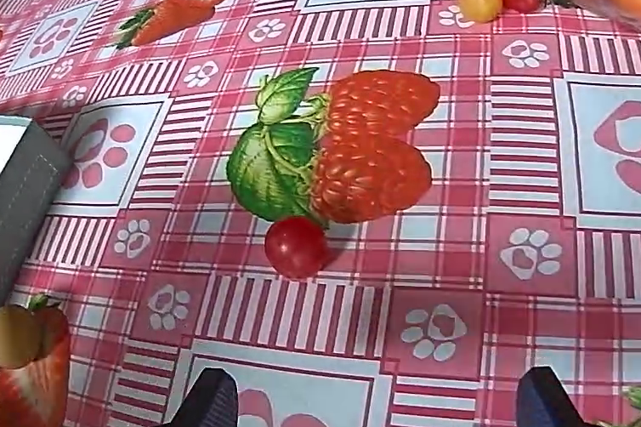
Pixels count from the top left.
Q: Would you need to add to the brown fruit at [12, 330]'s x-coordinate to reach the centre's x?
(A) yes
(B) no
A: A
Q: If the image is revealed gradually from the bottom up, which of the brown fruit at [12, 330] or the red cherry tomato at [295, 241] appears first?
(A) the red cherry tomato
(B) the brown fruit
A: B
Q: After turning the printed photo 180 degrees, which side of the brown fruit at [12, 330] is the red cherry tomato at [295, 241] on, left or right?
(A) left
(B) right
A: A
